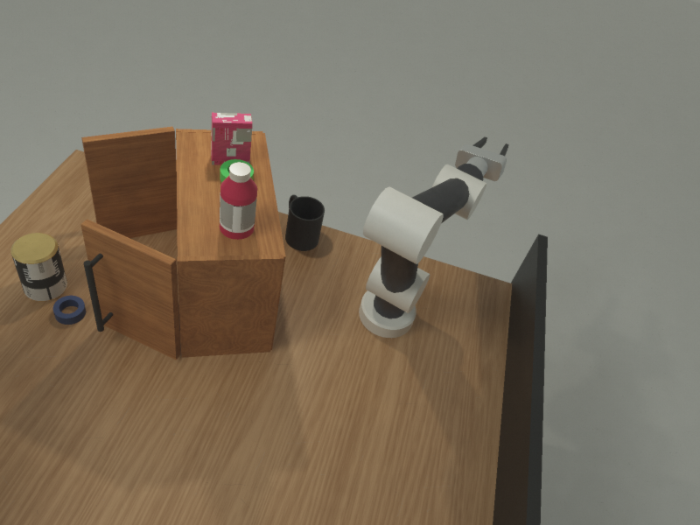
the mug seen at column 303, row 228 depth value (cm) = 126
the spot at pixel column 259, row 207 depth value (cm) = 100
the box seen at column 230, row 137 depth value (cm) = 102
the spot at pixel column 98, row 318 depth value (cm) = 101
the can seen at column 39, row 266 depth value (cm) = 104
the spot at pixel column 371, row 276 depth value (cm) = 112
